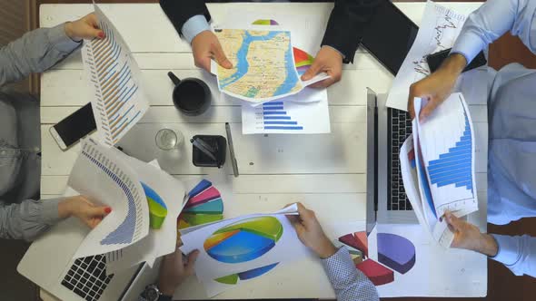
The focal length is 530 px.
the document with bar chart seen at column 440, row 166 depth estimate - 1.12 m
the laptop keyboard seen at column 393, row 160 z distance from camera - 1.30 m
the silver laptop seen at column 385, row 163 z-depth - 1.30 m
point-to-point distance the document with bar chart seen at column 440, row 166–the map document seen at column 259, row 65 - 0.47 m
line length the silver laptop seen at column 385, row 163 to the colorful pie chart paper seen at column 243, row 246 - 0.41 m
the map document seen at column 259, row 65 camera distance - 1.25 m
